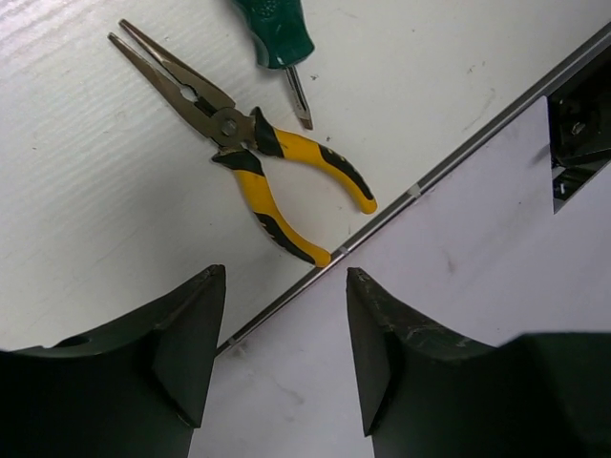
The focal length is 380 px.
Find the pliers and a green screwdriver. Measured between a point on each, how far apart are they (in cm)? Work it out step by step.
Pliers: pixel (213, 114), depth ≈ 17.5 cm
Green screwdriver: pixel (283, 42), depth ≈ 16.5 cm
Difference across the image ≈ 4.4 cm
Depth difference = 17.5 − 16.5 = 1.0 cm
Distance = √(difference across the image² + depth difference²) = √(4.4² + 1.0²) = 4.5 cm
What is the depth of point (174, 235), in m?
0.200
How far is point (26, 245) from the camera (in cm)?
17.2
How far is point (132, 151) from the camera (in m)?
0.176
